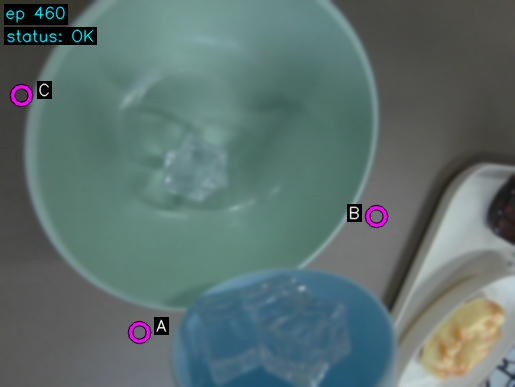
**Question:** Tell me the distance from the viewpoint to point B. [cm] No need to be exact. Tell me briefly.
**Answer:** Close to 28 cm.

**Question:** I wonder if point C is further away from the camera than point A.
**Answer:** Nope.

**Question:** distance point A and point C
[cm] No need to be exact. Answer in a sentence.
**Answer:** It comes to 15 cm.

